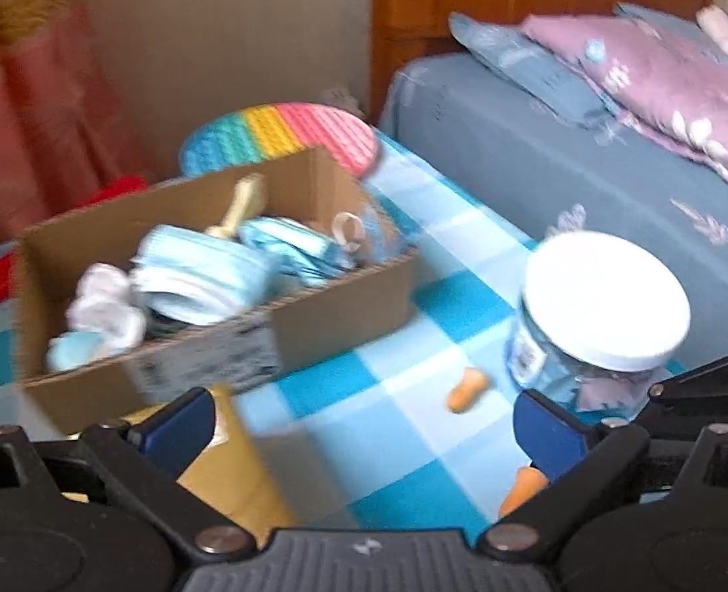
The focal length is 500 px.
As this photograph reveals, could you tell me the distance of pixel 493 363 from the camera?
11.79 inches

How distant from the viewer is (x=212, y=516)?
0.067 m

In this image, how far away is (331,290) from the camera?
0.258 meters

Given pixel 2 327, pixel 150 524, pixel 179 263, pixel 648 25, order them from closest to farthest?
pixel 150 524 → pixel 179 263 → pixel 2 327 → pixel 648 25

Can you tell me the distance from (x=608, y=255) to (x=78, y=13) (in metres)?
0.961

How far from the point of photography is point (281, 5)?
0.999m

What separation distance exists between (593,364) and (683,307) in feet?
0.231

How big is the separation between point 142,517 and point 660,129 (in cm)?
97.0

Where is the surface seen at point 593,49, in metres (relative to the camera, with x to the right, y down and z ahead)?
(0.453, -0.482, 0.810)

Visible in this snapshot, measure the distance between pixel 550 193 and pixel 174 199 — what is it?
64.8cm

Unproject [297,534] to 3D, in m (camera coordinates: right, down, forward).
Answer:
(-0.009, 0.033, 0.061)

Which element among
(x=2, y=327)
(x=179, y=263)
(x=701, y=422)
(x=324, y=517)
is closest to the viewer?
(x=701, y=422)

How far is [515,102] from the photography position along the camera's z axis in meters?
0.899

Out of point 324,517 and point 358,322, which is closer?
point 324,517

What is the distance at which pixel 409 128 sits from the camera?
42.22 inches

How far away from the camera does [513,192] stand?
85.5 cm

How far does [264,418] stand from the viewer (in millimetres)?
270

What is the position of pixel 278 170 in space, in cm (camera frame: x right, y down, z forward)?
(-6.2, -9.1, 34.8)

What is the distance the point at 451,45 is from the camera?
3.524 feet

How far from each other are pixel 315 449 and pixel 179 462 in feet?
0.496

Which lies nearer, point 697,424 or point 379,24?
point 697,424

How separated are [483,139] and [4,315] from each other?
2.684ft

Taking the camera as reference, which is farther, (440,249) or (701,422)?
(440,249)
